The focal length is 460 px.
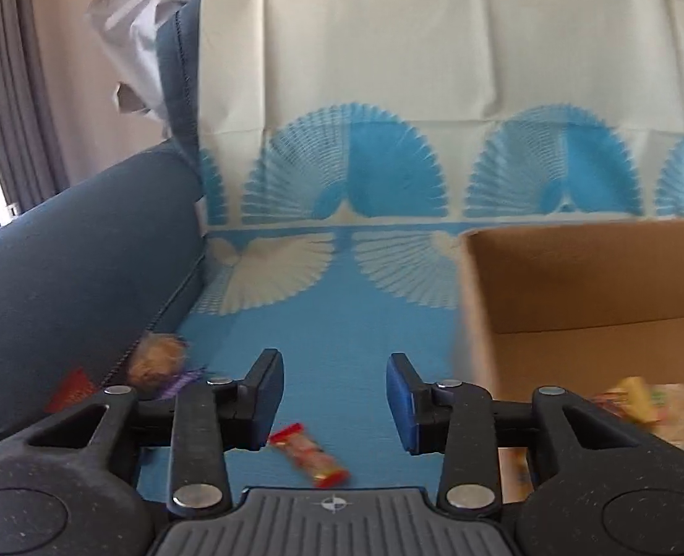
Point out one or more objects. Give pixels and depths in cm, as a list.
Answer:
- cardboard box (594, 272): 35.5 cm
- small red-ended wrapped snack (309, 453): 32.6 cm
- biscuit pack (156, 357): 40.0 cm

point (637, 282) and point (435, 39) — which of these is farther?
point (435, 39)

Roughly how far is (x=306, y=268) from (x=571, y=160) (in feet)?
1.29

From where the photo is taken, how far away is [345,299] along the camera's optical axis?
53.0cm

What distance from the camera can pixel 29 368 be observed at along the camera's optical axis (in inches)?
11.33

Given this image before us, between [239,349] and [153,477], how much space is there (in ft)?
0.62

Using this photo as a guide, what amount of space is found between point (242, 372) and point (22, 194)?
0.72m

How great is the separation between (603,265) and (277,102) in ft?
1.51

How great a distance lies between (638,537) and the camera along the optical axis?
0.144ft

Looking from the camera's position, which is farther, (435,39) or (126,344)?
(435,39)

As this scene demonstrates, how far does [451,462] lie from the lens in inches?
2.69

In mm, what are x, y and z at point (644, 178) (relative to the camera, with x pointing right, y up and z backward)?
(446, 140, -564)

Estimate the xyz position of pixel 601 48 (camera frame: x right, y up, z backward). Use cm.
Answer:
(37.3, 32.1, -52.5)

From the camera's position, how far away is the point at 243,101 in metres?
0.60

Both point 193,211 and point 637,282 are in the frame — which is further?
point 193,211

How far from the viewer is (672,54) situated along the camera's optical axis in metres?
0.50

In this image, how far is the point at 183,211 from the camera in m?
0.56

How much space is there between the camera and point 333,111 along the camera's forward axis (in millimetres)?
593
